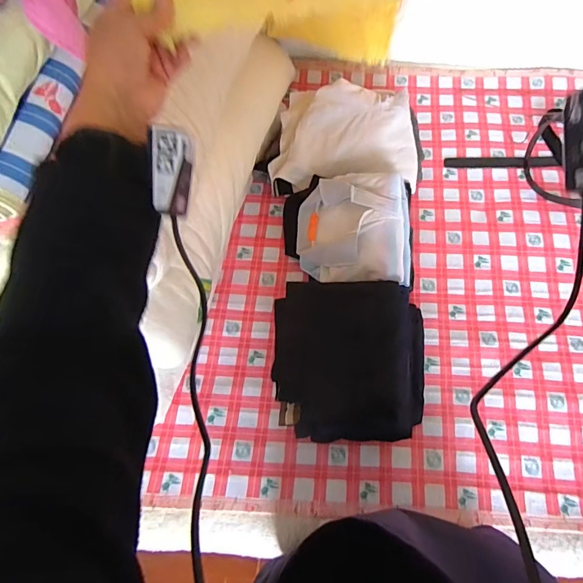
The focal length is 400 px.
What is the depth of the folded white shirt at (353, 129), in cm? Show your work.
Opposite edges: (268, 165), (420, 165)
Actual size: about 38.8 cm
Size in the image = 420 - 268 = 152 px
Distance = focal length * actual size / size in the image = 400 * 38.8 / 152 = 102.1 cm
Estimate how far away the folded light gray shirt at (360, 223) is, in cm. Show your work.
Opposite edges: (297, 230), (410, 230)
Actual size: about 26.0 cm
Size in the image = 410 - 297 = 113 px
Distance = focal length * actual size / size in the image = 400 * 26.0 / 113 = 92.0 cm
